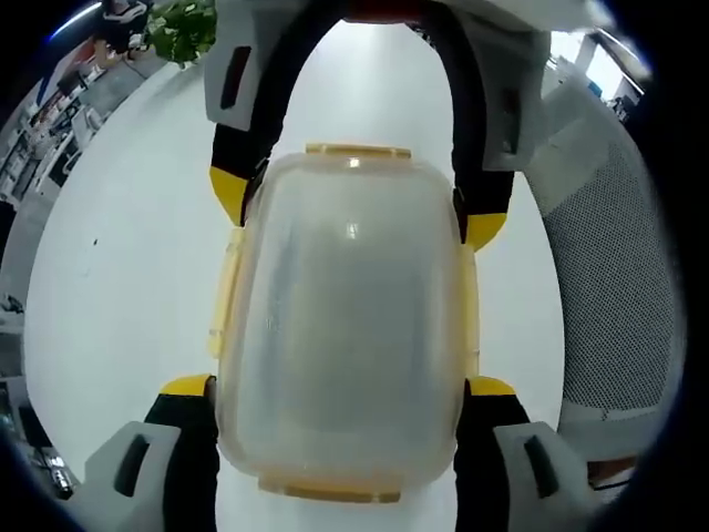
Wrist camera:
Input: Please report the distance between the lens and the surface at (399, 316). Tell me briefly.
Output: The depth of the surface at (399, 316) is 5.2 inches.
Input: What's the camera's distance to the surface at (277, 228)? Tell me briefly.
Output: The surface at (277, 228) appears at a camera distance of 5.8 inches.
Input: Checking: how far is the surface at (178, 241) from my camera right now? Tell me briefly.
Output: Measured from the camera, the surface at (178, 241) is 7.3 inches away.
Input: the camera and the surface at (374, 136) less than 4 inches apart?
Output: no
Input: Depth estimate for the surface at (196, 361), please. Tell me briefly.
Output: From where the picture was taken, the surface at (196, 361) is about 5.9 inches away.
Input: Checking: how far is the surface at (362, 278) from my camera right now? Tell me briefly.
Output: In this image, the depth of the surface at (362, 278) is roughly 5.5 inches.
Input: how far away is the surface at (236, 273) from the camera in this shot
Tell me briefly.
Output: The z-distance from the camera to the surface at (236, 273) is 5.2 inches.
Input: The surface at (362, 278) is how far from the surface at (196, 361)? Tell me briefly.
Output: The surface at (196, 361) and the surface at (362, 278) sit about 5.8 inches from each other.
